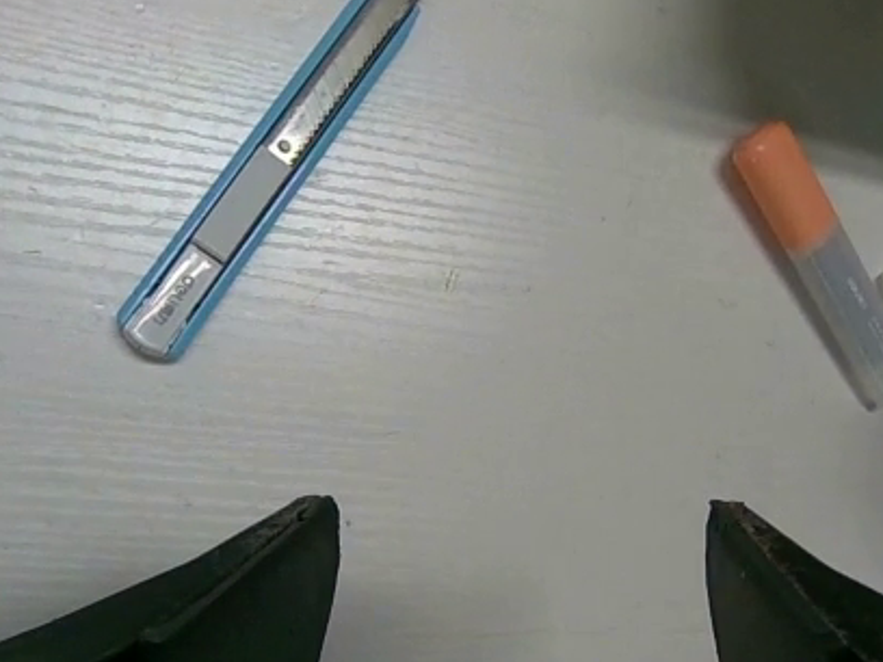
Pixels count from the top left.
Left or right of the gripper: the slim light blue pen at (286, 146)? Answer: left
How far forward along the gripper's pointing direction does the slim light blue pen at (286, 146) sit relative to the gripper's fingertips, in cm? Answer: 12.2cm
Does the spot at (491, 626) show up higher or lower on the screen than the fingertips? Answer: lower
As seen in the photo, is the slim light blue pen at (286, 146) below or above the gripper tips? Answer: above
